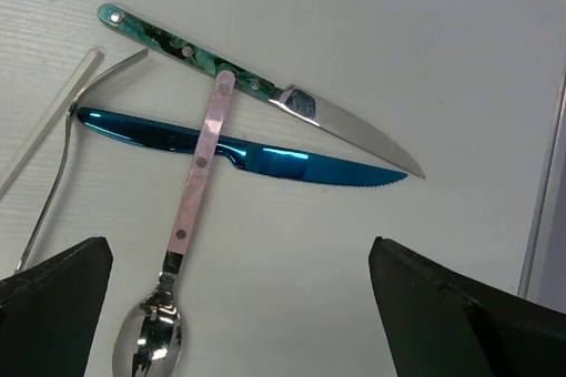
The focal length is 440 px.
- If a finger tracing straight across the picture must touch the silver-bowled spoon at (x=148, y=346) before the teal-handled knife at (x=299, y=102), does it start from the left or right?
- Left.
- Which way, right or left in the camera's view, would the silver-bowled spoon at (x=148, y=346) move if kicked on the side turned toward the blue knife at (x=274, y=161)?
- Left.
